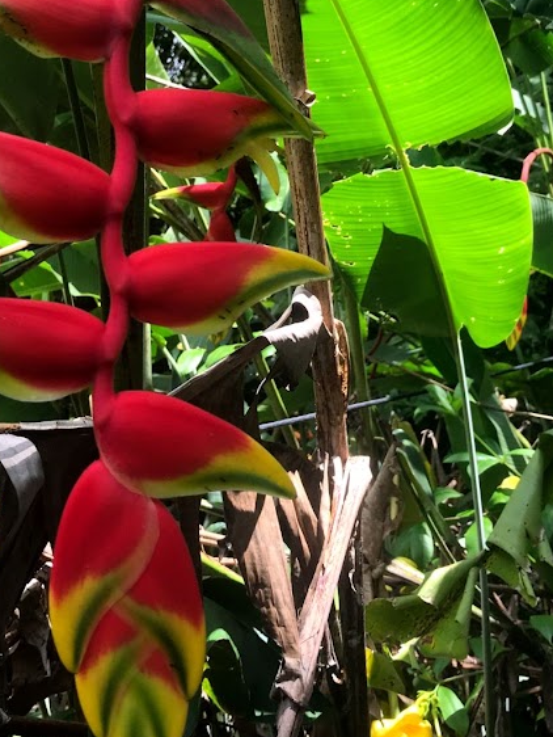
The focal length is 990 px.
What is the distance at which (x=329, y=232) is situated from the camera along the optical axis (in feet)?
3.12

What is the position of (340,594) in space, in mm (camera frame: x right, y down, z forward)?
(43, 153, 691)

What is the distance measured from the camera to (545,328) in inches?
83.5

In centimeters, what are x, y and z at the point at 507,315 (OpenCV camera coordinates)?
(23, -5, 98)

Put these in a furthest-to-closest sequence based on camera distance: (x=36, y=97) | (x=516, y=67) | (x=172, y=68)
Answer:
1. (x=172, y=68)
2. (x=516, y=67)
3. (x=36, y=97)

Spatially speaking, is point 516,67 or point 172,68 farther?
point 172,68

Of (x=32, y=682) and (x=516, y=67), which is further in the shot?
(x=516, y=67)

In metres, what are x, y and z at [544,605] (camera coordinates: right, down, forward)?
(0.29, 0.26, 1.11)

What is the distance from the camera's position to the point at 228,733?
37.5 inches

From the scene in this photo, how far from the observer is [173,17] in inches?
13.5

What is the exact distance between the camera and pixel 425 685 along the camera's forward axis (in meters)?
1.11

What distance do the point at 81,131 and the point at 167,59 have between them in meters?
1.33

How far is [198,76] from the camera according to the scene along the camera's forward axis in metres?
2.01

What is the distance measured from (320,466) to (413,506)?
459 mm

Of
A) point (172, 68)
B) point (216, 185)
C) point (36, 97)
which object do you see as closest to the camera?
point (216, 185)

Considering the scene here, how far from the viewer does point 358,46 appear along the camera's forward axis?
83 centimetres

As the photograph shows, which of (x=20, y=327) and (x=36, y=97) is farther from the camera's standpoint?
(x=36, y=97)

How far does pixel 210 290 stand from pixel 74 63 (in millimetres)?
450

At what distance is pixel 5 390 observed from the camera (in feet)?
1.01

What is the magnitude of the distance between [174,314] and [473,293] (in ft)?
2.30

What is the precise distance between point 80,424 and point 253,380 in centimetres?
22

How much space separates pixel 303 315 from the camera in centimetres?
64

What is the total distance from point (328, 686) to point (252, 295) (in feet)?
1.55
